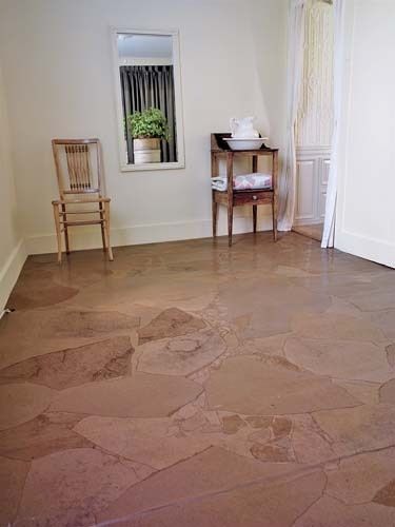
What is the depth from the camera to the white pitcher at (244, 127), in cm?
423.8
